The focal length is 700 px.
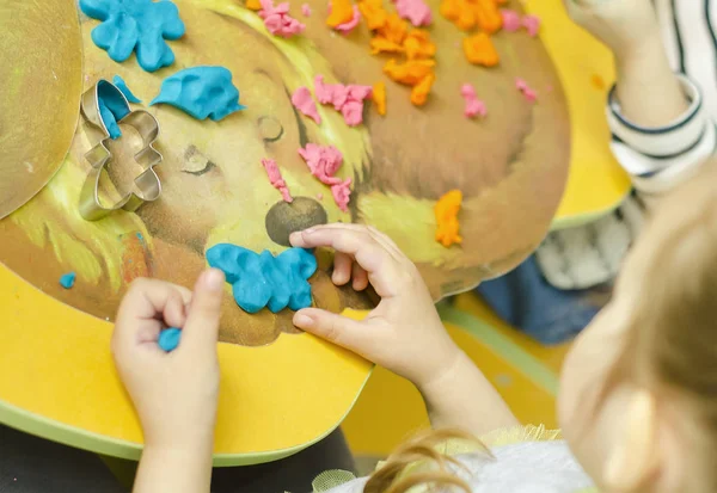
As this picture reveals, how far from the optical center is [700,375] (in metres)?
0.28

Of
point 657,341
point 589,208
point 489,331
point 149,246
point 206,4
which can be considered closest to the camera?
point 657,341

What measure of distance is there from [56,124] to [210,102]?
0.12 metres

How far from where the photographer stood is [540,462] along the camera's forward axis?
0.54 meters

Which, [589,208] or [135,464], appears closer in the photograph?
[135,464]

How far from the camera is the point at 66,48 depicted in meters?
0.52

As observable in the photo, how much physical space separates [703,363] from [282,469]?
466 millimetres

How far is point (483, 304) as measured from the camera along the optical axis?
3.74 feet

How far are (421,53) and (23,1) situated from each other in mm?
375

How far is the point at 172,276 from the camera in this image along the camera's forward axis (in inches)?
20.2

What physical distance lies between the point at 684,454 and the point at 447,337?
0.34 m

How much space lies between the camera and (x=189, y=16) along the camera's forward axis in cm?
60

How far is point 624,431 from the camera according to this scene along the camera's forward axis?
306 millimetres

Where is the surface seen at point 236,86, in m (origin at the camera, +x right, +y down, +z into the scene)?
(-0.10, -0.14, 0.60)

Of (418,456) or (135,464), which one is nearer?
(418,456)

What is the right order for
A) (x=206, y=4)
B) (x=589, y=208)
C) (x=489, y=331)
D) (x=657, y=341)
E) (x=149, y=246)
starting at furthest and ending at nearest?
(x=489, y=331) > (x=589, y=208) > (x=206, y=4) > (x=149, y=246) > (x=657, y=341)

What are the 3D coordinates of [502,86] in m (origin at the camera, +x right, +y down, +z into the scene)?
(0.16, -0.18, 0.77)

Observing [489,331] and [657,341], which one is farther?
[489,331]

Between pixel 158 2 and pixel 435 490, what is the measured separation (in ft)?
1.45

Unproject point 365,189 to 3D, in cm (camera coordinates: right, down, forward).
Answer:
(1, -5, 65)

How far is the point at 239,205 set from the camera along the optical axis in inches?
22.0

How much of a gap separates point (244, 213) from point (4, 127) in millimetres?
180

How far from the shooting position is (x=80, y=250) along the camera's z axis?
18.8 inches
